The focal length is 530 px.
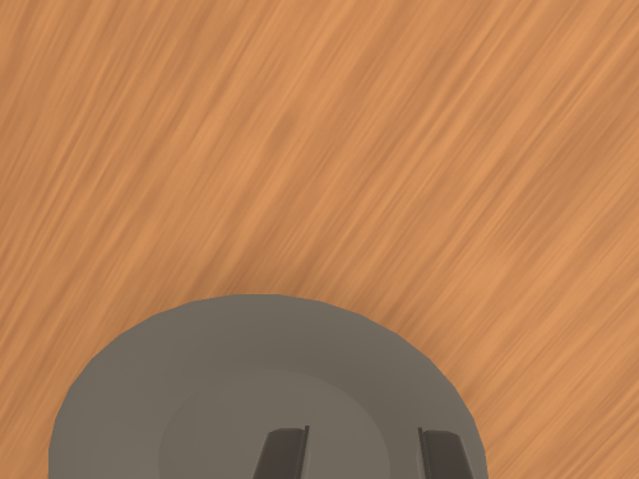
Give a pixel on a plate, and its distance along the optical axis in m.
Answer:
(211, 412), 0.211 m

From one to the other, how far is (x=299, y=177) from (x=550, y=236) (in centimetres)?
9.3

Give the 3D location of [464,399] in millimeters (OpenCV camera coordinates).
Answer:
(58, 64, 207)

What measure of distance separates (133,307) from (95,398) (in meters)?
0.035

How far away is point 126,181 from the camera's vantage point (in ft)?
0.633

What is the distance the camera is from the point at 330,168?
0.186 meters

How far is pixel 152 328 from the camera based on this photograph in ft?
0.615

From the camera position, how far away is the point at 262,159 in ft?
0.615

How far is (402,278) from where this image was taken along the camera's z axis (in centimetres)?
19.5

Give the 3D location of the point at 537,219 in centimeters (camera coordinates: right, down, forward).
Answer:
(7.8, -0.7, 18.6)

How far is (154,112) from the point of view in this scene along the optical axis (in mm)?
186

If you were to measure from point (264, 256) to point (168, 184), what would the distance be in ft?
0.138

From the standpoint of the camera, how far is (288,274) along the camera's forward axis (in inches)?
7.79

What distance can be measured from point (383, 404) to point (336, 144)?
0.325 ft

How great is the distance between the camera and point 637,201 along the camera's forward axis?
182 millimetres
